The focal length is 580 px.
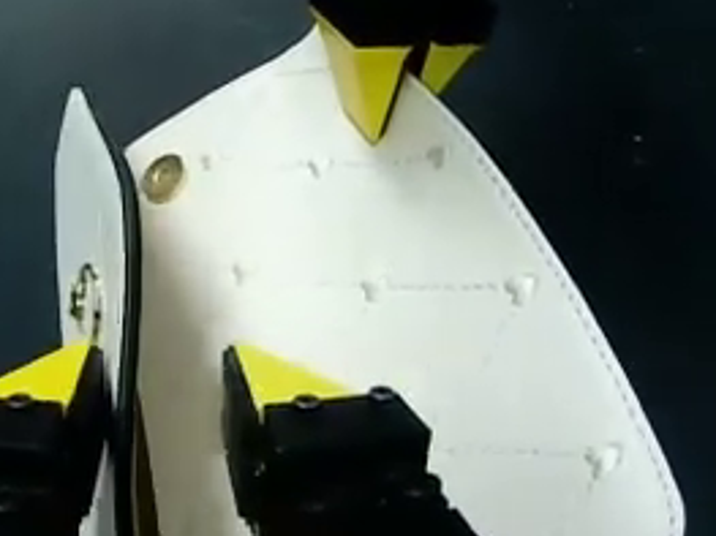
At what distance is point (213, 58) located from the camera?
0.286 metres

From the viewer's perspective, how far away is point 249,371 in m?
0.109

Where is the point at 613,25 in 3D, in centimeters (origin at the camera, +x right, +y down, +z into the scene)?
(13.0, -10.1, 23.9)

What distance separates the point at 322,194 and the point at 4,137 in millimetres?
235

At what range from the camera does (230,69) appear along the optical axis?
280 millimetres

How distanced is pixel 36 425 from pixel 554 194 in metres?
0.190

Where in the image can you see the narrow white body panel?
[88,205]

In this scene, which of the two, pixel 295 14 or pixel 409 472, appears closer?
pixel 409 472

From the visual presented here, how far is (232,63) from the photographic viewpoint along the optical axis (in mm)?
280

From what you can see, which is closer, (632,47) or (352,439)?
(352,439)

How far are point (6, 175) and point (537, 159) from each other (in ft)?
0.916

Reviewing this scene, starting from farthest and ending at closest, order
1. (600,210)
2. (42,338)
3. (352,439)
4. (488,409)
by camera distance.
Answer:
(42,338), (600,210), (488,409), (352,439)

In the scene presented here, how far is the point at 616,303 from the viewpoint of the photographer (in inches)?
7.49

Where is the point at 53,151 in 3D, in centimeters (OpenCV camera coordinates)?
(-16.7, -6.2, 28.2)

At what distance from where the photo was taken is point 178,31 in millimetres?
306

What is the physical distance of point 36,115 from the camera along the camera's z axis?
11.85 inches

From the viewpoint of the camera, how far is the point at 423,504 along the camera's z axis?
0.080m

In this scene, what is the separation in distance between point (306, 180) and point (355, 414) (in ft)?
0.382
